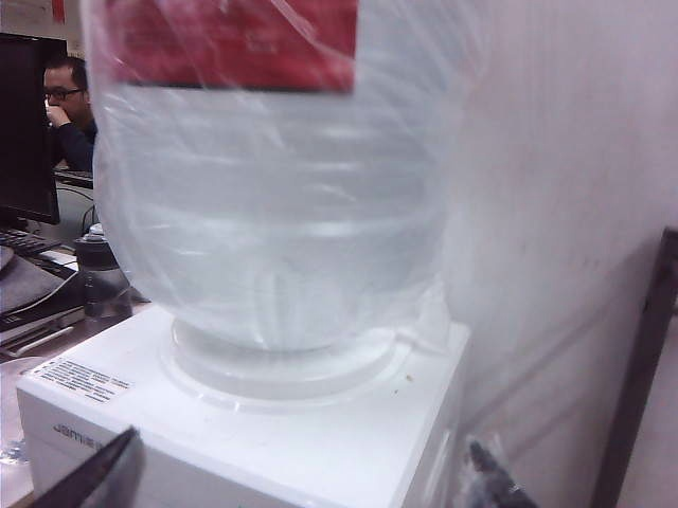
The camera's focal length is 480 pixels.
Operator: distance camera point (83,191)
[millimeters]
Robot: 1083 mm
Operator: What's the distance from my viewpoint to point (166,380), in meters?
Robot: 0.367 m
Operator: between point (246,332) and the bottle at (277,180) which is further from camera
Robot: point (246,332)
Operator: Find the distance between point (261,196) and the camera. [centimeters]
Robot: 27.0 cm
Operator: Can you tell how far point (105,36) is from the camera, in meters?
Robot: 0.267 m
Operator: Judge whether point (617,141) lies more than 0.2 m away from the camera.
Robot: yes
